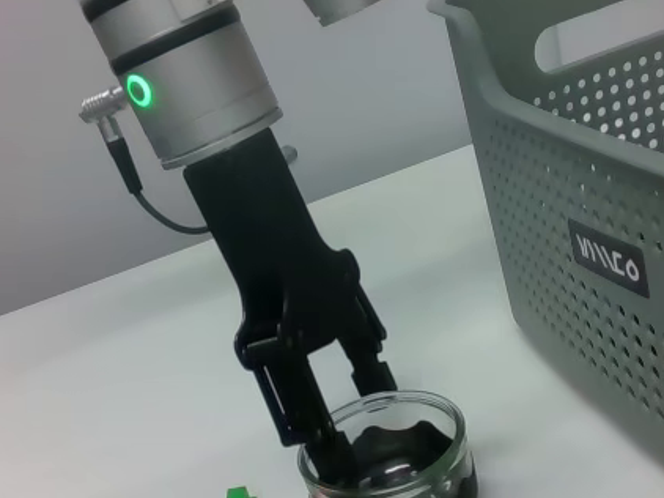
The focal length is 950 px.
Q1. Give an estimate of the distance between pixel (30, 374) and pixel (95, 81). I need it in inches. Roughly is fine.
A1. 11 in

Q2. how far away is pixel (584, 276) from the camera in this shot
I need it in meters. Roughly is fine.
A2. 0.43 m

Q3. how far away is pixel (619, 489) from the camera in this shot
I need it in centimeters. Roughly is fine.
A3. 43 cm

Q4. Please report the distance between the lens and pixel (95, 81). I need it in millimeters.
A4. 839 mm

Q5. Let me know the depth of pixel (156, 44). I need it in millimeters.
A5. 374 mm

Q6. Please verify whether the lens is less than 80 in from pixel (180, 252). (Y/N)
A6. Y

